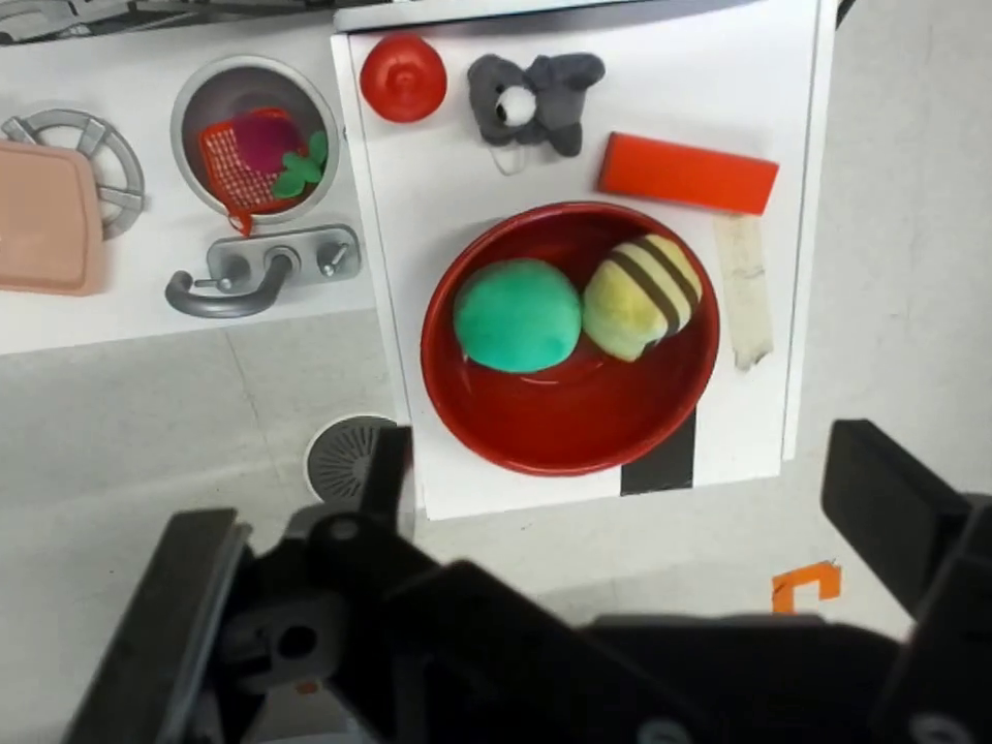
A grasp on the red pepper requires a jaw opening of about 3.7 cm.
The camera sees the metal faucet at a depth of 66.6 cm.
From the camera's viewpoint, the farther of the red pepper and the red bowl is the red bowl.
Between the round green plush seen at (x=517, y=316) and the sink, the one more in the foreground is the round green plush.
